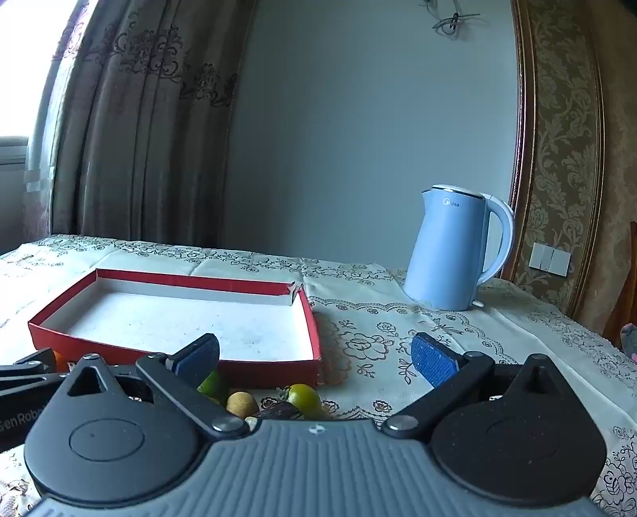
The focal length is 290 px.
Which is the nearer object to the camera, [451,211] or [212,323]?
[212,323]

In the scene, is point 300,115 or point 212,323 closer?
point 212,323

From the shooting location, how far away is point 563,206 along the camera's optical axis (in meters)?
0.766

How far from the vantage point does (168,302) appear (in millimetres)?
376

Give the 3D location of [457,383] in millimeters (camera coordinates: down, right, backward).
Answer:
(33, 40, -72)

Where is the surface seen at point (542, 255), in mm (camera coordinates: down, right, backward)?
(-33, 802, -831)

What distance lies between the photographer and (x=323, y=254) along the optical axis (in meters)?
1.247

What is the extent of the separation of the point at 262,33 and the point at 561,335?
1.631 m

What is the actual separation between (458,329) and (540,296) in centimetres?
71.5

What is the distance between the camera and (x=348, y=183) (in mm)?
1157

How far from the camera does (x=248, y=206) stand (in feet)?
4.299

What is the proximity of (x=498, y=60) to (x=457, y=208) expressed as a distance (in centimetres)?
91.4

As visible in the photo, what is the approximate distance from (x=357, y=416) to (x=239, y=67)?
1486mm

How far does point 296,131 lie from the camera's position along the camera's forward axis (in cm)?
118.0

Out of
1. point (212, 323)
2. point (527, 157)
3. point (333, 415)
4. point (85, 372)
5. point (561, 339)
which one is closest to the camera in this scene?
point (85, 372)

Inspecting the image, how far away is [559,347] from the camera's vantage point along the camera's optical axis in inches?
15.32

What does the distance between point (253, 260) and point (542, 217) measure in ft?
3.125

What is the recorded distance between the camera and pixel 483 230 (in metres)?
0.499

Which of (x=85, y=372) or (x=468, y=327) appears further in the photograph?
(x=468, y=327)

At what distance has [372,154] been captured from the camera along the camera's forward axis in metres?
1.102

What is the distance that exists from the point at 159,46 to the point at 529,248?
1.458 meters

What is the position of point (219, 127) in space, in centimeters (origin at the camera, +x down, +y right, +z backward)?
(-63.6, -44.4, -122.4)

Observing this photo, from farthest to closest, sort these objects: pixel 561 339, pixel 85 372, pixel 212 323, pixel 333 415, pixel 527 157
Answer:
1. pixel 527 157
2. pixel 561 339
3. pixel 212 323
4. pixel 333 415
5. pixel 85 372
